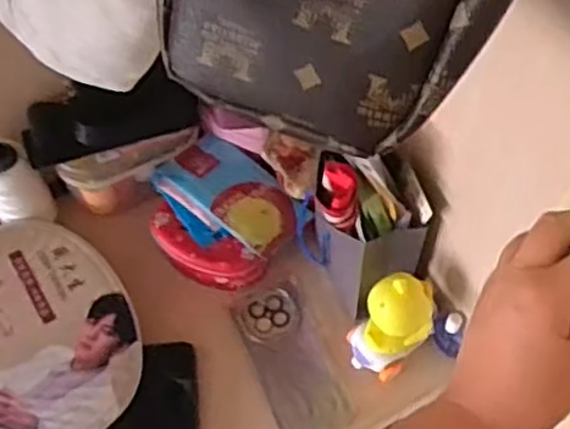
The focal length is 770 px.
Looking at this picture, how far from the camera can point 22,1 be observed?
46.8cm

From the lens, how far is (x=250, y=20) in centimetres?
31.3

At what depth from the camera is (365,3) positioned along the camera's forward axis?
0.30 meters

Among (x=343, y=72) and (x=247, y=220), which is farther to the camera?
(x=247, y=220)

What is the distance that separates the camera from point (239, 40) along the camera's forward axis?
31.8 cm

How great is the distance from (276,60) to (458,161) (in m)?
0.31

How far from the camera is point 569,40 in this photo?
428mm

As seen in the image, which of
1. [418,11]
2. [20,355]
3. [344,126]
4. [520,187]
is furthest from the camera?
[20,355]

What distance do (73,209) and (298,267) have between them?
0.24 meters

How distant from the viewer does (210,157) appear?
30.75 inches

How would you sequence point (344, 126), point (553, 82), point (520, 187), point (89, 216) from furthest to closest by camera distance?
point (89, 216), point (520, 187), point (553, 82), point (344, 126)

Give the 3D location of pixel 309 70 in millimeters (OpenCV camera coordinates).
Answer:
(10, -57, 310)

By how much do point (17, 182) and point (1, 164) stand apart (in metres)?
0.03

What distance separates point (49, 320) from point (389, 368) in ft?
1.03

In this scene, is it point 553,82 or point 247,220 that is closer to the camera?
point 553,82

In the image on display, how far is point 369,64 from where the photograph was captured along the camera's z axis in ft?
0.99

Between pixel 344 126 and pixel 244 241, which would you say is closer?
pixel 344 126

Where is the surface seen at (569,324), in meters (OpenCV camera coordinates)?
(0.148, 0.057, 0.394)

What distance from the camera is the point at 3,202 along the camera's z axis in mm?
755

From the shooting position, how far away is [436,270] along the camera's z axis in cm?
70.7

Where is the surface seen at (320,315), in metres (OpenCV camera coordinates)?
(0.035, 0.099, 0.759)

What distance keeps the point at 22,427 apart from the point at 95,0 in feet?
1.33

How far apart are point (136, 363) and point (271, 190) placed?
212 millimetres
